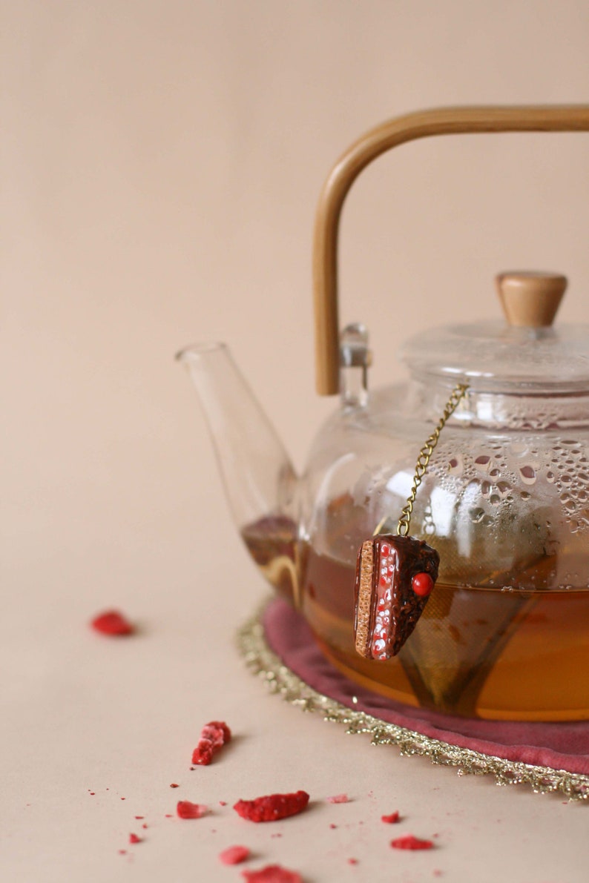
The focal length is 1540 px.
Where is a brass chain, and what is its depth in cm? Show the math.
Position in the image: (426, 461)
Endpoints: (397, 535), (461, 383)
Span in pixels = sqrt((461 - 397)**2 + (535 - 383)**2) = 165 px
Real span ~ 4.6 cm
Depth = focal length * real span / span in pixels = 1540 * 4.6 / 165 = 42.9 cm
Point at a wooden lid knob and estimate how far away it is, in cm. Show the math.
Position in the image: (531, 296)
Endpoints: (499, 296), (561, 297)
Span in pixels = sqrt((561 - 499)**2 + (297 - 296)**2) = 62 px
Real span ~ 1.8 cm
Depth = focal length * real span / span in pixels = 1540 * 1.8 / 62 = 44.7 cm
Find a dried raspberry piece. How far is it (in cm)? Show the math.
Position in the image: (272, 806)
Endpoints: (236, 812), (308, 801)
Span in pixels = sqrt((308 - 236)**2 + (812 - 801)**2) = 73 px
Real span ~ 1.9 cm
Depth = focal length * real span / span in pixels = 1540 * 1.9 / 73 = 40.1 cm
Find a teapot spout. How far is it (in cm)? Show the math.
Position in the image: (250, 465)
Endpoints: (208, 345), (296, 602)
Span in pixels = sqrt((296 - 208)**2 + (602 - 345)**2) = 272 px
Real span ~ 8.8 cm
Depth = focal length * real span / span in pixels = 1540 * 8.8 / 272 = 49.8 cm
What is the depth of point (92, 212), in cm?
65.9
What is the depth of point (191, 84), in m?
0.640
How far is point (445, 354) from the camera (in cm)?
44.2
